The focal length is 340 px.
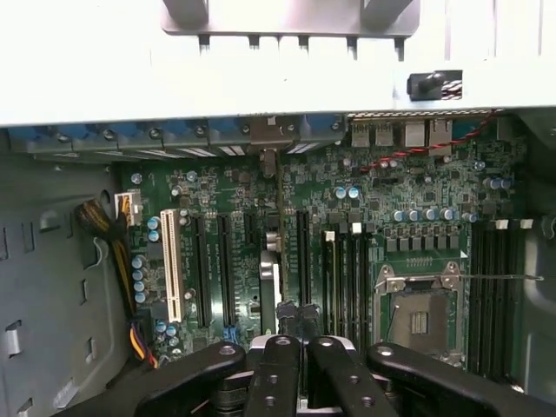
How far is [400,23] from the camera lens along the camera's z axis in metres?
0.28

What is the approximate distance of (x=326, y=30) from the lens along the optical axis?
27.6 centimetres

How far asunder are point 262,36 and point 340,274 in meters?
0.20

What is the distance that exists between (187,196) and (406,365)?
20.8 centimetres

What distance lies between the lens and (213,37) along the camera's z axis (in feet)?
0.90

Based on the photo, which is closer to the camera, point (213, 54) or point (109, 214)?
point (109, 214)

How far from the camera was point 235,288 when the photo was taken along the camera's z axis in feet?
0.90

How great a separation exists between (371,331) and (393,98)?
220 mm

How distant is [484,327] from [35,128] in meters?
0.34

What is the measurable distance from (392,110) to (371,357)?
0.271 ft

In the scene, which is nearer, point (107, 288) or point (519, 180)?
point (107, 288)

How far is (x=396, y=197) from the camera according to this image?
274 millimetres

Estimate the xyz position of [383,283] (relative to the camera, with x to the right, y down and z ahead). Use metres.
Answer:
(0.087, 0.058, 0.280)

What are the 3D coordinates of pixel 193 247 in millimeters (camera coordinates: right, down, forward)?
(-66, 27, 268)

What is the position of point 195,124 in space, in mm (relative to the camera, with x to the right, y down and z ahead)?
(-36, -40, 153)

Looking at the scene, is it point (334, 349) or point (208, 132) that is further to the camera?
point (208, 132)

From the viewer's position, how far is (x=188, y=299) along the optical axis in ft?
0.89

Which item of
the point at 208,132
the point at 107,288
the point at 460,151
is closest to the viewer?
the point at 208,132

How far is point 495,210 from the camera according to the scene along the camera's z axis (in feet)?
0.92

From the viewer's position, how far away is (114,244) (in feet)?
0.80

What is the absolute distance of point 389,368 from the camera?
0.10 meters

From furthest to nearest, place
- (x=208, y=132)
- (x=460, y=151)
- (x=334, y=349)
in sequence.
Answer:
(x=460, y=151) > (x=208, y=132) > (x=334, y=349)

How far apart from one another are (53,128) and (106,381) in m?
0.17
